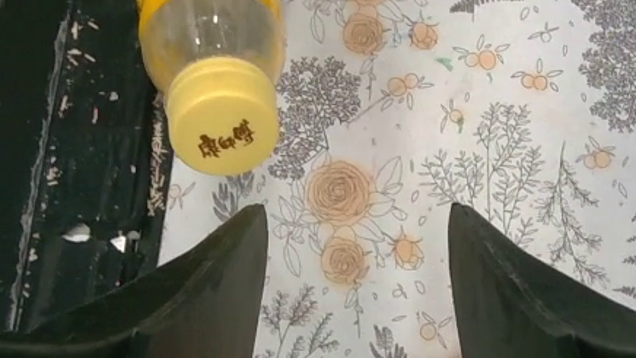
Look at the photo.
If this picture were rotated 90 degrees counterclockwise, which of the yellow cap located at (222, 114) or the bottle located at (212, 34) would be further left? the bottle
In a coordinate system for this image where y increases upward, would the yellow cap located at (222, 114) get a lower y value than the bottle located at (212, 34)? yes
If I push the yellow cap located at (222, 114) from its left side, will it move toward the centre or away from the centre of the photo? toward the centre
